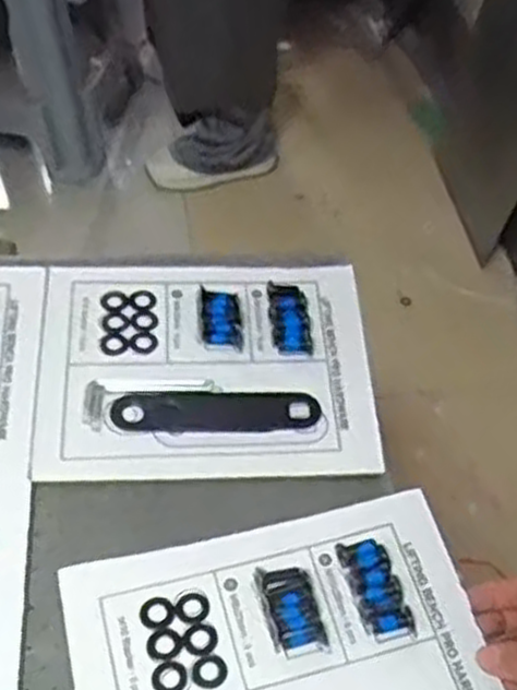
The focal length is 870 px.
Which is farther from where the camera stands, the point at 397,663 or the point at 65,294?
the point at 65,294

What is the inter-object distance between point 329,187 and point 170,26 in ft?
1.400

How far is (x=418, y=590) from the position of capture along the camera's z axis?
490 millimetres

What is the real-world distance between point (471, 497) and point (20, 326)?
983 millimetres

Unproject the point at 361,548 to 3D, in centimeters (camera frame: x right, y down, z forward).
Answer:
(6.1, 12.0, 49.7)

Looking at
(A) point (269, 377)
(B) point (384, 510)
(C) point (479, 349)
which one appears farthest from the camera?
(C) point (479, 349)

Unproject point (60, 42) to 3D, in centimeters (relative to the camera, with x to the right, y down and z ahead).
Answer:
(-36.6, -55.5, 176.0)

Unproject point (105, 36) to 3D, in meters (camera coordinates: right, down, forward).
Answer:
(-0.331, -0.664, 2.060)

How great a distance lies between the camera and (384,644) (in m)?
0.467

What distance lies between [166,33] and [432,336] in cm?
73.5

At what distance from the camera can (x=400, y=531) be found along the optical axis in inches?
20.28

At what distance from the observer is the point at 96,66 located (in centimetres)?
191.8

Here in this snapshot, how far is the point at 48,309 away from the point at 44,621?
0.785 ft

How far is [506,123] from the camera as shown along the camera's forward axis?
167.5 cm

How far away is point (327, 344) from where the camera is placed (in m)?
0.633

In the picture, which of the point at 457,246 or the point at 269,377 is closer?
the point at 269,377

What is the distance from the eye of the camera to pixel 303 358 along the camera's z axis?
0.617m

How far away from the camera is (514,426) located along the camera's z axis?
1.501 metres

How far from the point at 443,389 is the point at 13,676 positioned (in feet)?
3.825

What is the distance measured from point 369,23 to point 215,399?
1.929 meters

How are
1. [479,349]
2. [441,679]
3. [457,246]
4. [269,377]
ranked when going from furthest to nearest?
[457,246], [479,349], [269,377], [441,679]

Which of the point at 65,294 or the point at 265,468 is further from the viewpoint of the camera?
the point at 65,294

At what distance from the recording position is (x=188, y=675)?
18.07 inches
